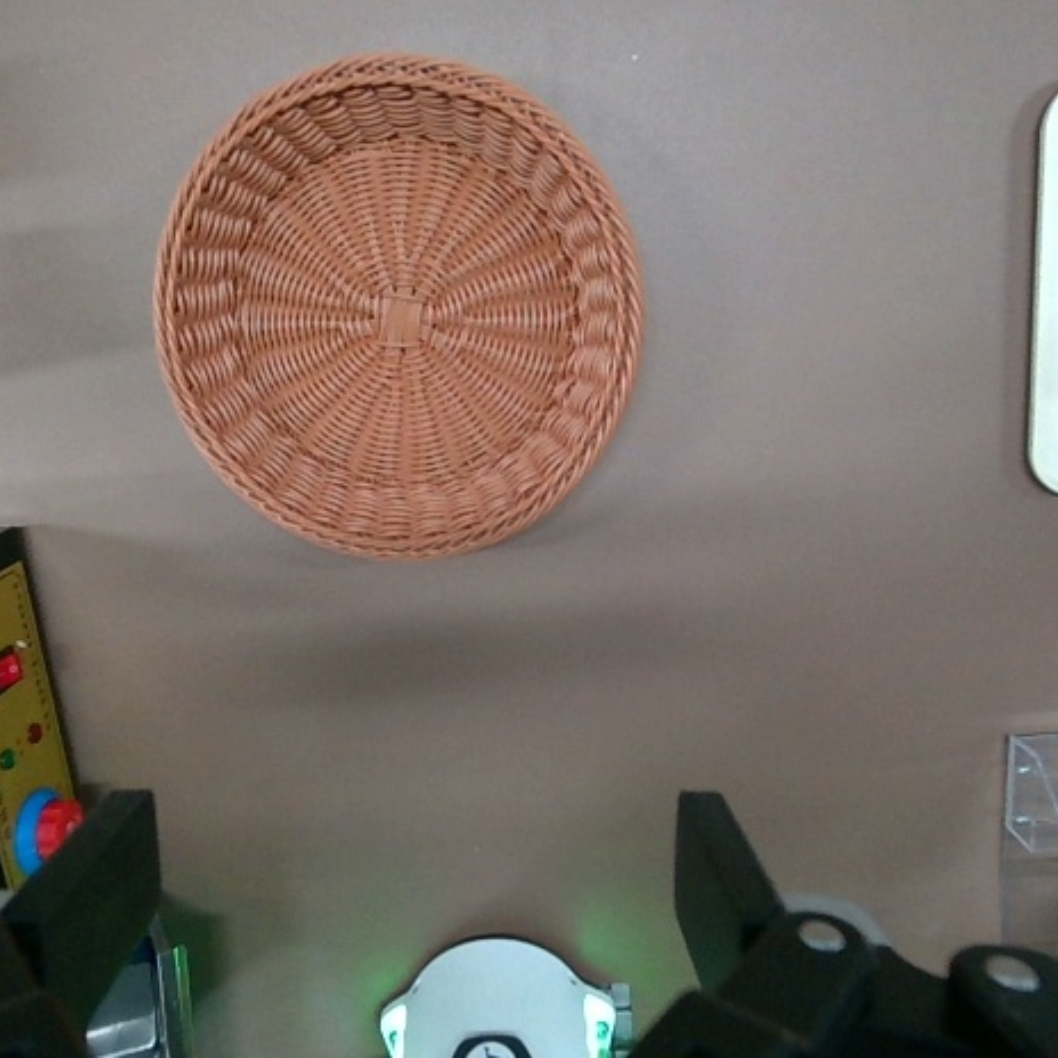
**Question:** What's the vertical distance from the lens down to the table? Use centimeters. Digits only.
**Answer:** 59.1

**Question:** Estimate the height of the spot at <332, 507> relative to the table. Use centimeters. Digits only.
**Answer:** 3.4

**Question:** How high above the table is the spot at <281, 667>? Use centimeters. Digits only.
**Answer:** 0.0

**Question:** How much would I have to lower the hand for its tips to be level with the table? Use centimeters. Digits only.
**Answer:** 44.6

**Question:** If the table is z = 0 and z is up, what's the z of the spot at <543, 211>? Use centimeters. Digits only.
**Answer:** 1.6

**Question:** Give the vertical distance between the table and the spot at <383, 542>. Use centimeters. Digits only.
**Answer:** 5.0

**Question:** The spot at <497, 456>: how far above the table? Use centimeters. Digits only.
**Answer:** 1.7

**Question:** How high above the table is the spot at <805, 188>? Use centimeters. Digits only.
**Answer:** 0.0

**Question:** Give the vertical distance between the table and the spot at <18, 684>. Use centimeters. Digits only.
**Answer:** 5.5

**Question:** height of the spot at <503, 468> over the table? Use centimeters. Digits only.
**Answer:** 2.2

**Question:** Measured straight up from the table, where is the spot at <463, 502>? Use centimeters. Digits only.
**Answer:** 2.8

